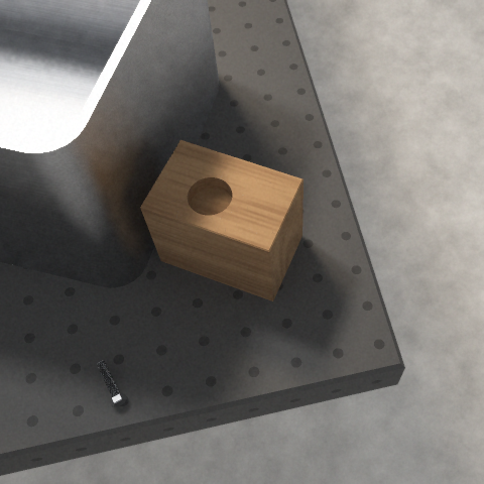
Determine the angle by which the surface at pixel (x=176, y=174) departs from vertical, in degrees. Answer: 90
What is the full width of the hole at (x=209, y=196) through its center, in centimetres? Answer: 2.0
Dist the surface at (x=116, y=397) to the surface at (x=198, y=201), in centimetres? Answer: 9.4
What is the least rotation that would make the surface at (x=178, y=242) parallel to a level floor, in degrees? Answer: 90
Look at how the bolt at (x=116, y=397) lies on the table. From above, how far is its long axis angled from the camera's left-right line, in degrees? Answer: 62
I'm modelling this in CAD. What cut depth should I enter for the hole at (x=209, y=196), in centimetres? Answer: 0.8
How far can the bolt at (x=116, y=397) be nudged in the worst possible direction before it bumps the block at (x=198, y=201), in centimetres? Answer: 5.6
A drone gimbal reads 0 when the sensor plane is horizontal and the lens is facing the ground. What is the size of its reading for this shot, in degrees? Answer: 30
